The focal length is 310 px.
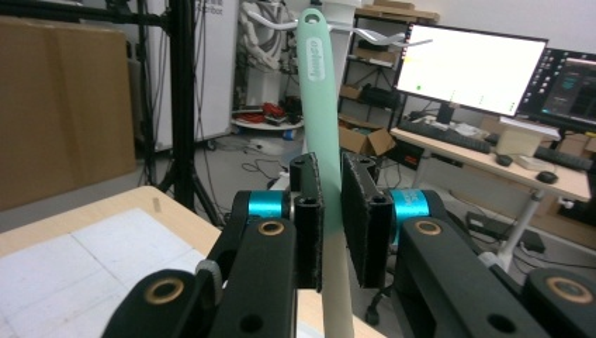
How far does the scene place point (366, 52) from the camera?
2.978 metres

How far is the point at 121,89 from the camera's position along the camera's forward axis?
5.880 ft

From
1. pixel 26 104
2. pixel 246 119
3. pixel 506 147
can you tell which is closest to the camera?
pixel 506 147

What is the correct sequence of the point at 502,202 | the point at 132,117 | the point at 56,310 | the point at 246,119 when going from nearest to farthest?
the point at 56,310
the point at 502,202
the point at 132,117
the point at 246,119

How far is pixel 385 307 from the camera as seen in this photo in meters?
1.337

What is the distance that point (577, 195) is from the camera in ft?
3.555

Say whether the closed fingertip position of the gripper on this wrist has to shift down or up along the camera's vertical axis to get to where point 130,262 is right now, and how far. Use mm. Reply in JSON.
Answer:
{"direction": "down", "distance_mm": 156}

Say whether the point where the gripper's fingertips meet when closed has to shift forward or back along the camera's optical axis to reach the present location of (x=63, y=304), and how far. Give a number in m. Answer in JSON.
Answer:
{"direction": "forward", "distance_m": 0.327}

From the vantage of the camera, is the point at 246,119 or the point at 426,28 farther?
the point at 246,119

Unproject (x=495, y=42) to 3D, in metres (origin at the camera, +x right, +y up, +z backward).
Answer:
(0.880, 0.558, -1.348)

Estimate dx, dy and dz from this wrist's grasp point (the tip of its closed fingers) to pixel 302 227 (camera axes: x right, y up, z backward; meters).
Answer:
(-0.008, -0.008, 0.036)

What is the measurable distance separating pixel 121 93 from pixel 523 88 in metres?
2.103

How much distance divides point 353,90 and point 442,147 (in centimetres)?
183.1

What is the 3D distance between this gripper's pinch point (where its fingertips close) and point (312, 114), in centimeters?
2.8

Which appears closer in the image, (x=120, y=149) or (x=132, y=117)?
(x=120, y=149)

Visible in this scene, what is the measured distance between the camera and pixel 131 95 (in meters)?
2.009

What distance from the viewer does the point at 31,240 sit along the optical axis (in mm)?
559

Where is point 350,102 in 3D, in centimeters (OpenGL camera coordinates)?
(55.3, 69.2, -318.9)

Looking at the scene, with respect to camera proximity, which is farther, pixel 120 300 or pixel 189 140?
pixel 189 140

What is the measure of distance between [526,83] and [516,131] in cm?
22.2

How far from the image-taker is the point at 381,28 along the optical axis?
2927 mm

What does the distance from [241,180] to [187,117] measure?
0.894 m

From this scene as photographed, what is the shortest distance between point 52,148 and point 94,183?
33.7cm

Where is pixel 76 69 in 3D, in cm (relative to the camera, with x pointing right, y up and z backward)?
(-114.5, 51.1, -157.0)

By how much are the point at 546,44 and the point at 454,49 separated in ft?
1.126

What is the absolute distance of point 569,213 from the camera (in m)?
1.939

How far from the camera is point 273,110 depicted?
118.37 inches
